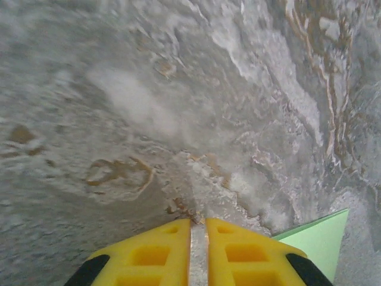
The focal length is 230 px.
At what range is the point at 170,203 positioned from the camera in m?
0.090

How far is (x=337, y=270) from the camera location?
171 mm

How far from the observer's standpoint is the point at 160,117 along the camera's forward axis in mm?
80

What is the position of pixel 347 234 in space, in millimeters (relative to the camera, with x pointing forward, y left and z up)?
(165, -110, -65)

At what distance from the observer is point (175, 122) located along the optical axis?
83 millimetres

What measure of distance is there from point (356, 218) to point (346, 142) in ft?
0.220

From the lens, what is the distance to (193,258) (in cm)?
10.2

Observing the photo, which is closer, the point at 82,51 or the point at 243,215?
the point at 82,51

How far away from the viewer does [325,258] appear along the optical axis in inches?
6.24

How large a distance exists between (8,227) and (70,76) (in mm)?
47

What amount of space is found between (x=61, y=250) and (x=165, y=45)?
7.4cm

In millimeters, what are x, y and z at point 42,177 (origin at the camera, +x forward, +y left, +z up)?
(67, 44, -10)

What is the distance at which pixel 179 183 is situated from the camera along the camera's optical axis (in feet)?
0.294

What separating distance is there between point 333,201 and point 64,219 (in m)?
0.148

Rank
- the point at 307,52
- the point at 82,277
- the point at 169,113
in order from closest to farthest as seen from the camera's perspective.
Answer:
1. the point at 82,277
2. the point at 169,113
3. the point at 307,52

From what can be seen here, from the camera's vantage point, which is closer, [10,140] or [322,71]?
[10,140]

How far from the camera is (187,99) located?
0.272 ft

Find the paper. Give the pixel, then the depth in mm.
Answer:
(318, 241), 149 mm
